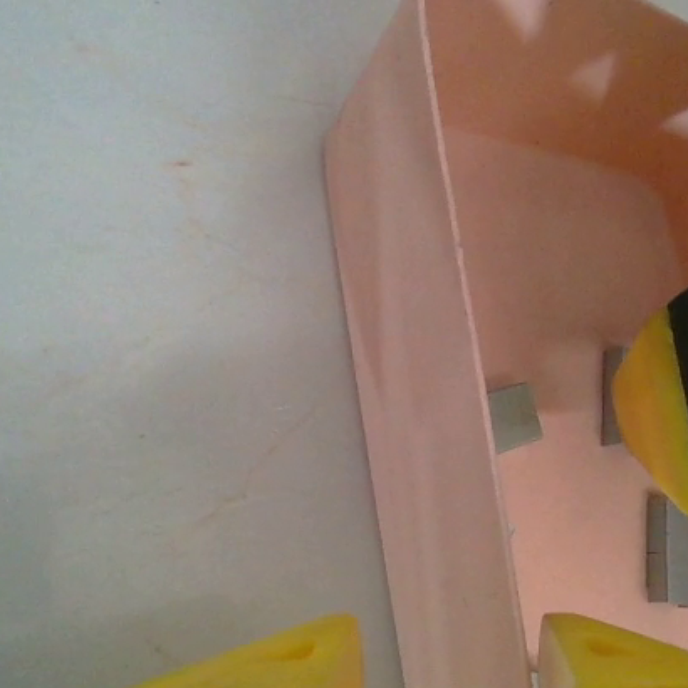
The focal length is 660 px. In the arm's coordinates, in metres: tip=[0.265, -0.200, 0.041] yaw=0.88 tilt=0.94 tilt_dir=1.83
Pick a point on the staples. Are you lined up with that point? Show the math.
Staples: at (672, 549)
Spot straight below the gripper: (449, 647)
Gap right in the image ≈ 0.087 m
Gap up in the image ≈ 0.016 m
Image right, in the arm's axes = (cos(yaw), sin(yaw)) = (cos(0.88), sin(0.88)) = (0.637, 0.771)
Image up, in the arm's axes = (-sin(yaw), cos(yaw)) = (-0.771, 0.637)
Move = gap right · image right + gap up · image up = 0.087 · (0.637, 0.771) + 0.016 · (-0.771, 0.637) = (0.043, 0.077) m
Goal = tip + move = (0.265, -0.200) + (0.043, 0.077) = (0.308, -0.123) m
Distance to move = √(0.043² + 0.077²) = 0.088 m
Lined up (within 0.02 m)? 0.088 ≥ 0.02, so no
